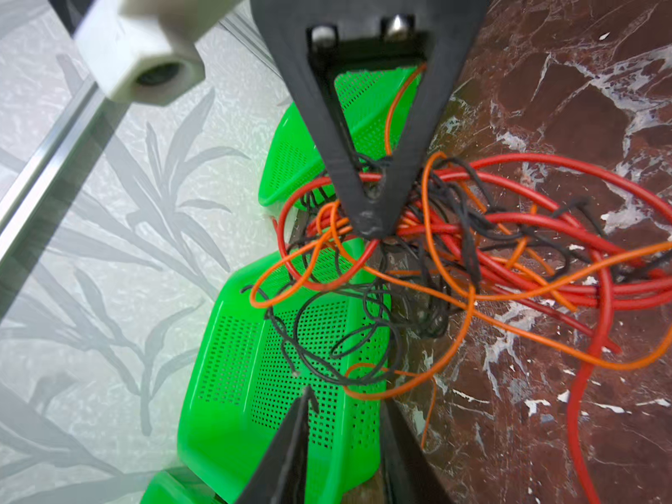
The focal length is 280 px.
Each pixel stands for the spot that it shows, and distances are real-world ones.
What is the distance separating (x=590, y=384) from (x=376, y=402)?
0.17 meters

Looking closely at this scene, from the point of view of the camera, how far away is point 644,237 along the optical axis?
0.20m

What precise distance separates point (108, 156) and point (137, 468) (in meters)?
0.47

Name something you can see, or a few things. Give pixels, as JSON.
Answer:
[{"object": "wires", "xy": [487, 244]}]

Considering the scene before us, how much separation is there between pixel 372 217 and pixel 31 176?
51.7 centimetres

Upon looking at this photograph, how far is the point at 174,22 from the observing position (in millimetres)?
103

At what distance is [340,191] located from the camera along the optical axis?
10.7 cm

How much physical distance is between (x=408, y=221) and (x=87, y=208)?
0.54 meters

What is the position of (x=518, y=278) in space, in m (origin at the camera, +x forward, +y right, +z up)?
(0.090, 0.060, -0.008)

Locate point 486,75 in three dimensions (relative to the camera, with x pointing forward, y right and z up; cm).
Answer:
(36.4, 19.9, 21.7)

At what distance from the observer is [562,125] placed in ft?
0.87

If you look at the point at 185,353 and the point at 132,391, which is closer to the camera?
the point at 132,391

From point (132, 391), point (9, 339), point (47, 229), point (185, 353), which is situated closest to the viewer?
point (9, 339)

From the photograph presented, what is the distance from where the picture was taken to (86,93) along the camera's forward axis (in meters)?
0.44

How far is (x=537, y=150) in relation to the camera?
0.905 feet

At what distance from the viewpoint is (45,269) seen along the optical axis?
41.8cm

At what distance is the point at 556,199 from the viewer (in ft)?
0.81

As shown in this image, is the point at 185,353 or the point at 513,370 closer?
the point at 513,370
